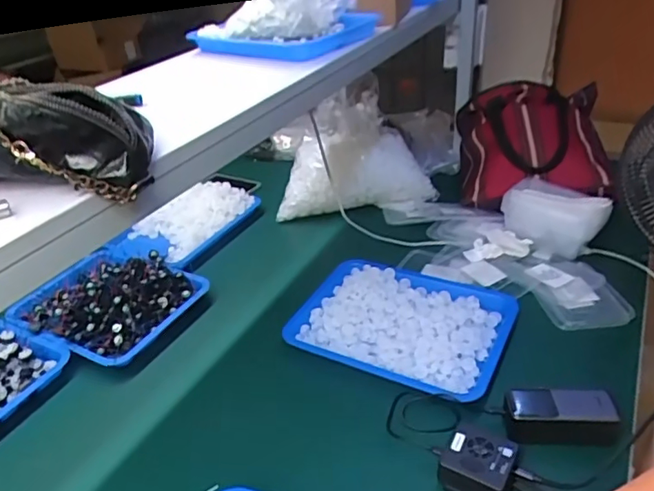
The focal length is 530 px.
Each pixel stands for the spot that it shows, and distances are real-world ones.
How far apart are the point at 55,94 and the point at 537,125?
3.465 feet

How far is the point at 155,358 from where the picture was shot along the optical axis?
0.91 meters

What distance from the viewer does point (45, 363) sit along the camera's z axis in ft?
2.80

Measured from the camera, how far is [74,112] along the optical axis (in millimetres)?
415

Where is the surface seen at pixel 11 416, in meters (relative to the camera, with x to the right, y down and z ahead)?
(-0.485, 0.262, 0.792)

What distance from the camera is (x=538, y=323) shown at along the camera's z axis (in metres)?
0.89

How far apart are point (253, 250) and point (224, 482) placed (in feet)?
1.59

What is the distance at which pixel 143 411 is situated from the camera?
882 millimetres

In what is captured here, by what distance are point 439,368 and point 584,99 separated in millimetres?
760

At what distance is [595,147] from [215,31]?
86.2cm

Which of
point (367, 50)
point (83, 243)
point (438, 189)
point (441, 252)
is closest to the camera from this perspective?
point (83, 243)

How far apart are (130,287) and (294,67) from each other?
468mm

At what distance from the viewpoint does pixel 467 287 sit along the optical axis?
94.0cm

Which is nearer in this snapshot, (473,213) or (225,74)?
(225,74)

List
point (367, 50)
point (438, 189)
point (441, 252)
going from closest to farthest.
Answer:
1. point (367, 50)
2. point (441, 252)
3. point (438, 189)

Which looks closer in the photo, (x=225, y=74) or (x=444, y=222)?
(x=225, y=74)

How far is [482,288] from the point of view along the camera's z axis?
94.1cm

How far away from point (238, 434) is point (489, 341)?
16.20 inches

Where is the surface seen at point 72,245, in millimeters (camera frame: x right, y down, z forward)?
(-238, 0, 483)

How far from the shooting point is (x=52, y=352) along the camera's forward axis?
0.86 metres

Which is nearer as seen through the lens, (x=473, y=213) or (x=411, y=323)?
(x=411, y=323)

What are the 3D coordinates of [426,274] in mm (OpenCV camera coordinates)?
(179, 52, 977)

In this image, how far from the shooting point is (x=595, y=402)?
2.279 ft
